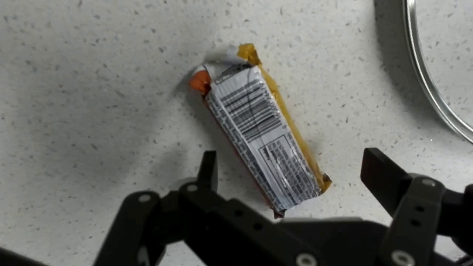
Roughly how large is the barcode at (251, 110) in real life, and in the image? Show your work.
Real size ≈ 3.2 cm
Edge pixels: (240, 88), (264, 133)
Size in the image = sqrt((264 - 240)^2 + (133 - 88)^2) = 51 px
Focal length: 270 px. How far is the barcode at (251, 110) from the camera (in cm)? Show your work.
Depth = focal length * real size / size in the image = 270 * 3.2 / 51 = 16.9 cm
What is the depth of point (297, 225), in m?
0.096
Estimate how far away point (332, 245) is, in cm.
8.6
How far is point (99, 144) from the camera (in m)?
0.193
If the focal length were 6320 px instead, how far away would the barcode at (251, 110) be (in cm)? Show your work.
Depth = focal length * real size / size in the image = 6320 * 3.2 / 51 = 396.5 cm
